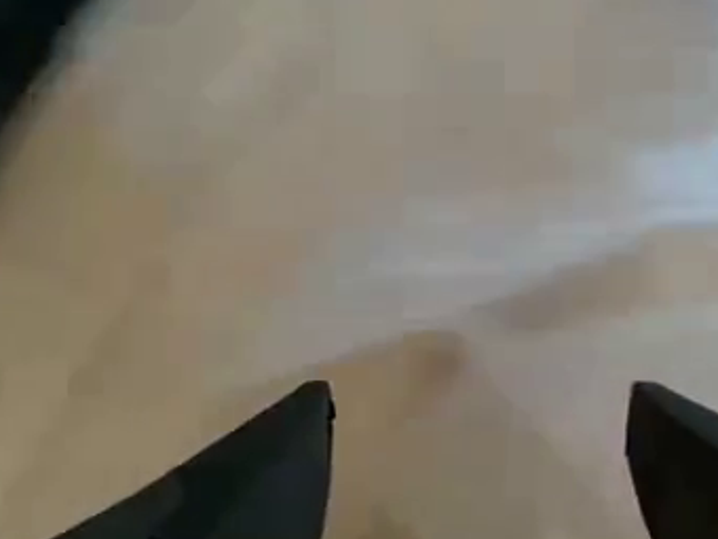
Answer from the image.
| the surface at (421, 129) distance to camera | 215 mm |
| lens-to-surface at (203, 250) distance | 206 mm |
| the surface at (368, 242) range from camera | 207 mm |
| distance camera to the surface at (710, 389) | 194 mm |
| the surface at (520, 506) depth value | 188 mm |
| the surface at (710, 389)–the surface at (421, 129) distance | 119 mm |
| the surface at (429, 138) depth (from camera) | 214 mm |
